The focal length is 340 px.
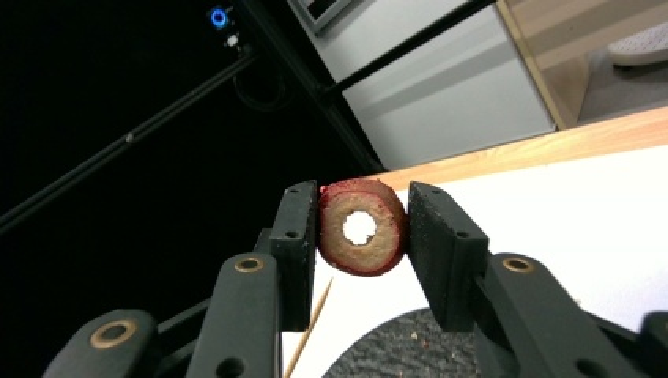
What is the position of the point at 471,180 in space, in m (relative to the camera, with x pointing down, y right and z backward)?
(-0.010, 0.170, -0.419)

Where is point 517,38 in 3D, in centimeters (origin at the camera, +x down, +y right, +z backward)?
(-54.2, 66.5, -122.7)

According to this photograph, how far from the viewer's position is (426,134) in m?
1.660

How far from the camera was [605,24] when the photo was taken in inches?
42.85

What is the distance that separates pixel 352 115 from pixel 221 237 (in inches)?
32.34

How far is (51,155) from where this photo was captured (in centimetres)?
108.0

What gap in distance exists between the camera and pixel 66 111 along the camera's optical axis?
1120mm

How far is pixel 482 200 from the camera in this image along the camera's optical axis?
0.371 metres

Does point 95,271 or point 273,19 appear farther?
point 273,19

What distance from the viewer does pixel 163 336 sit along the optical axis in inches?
2.28

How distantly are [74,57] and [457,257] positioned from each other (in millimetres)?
1486

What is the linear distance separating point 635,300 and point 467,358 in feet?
0.344

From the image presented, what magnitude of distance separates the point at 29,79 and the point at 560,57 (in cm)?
177.4

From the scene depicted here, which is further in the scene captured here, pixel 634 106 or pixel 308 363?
pixel 634 106

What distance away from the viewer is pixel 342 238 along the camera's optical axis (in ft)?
0.282

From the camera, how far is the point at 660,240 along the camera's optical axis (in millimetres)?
221

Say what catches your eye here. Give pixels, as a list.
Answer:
- ring-shaped slice (363, 227)

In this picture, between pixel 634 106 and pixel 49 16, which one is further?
pixel 634 106
